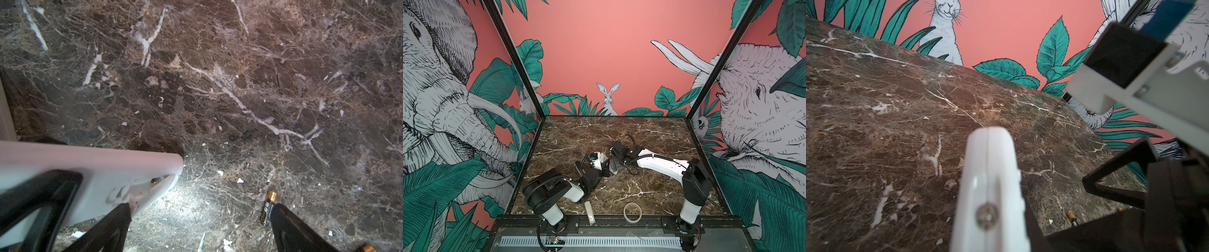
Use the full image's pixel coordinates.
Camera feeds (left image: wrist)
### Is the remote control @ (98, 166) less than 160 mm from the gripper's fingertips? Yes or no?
yes

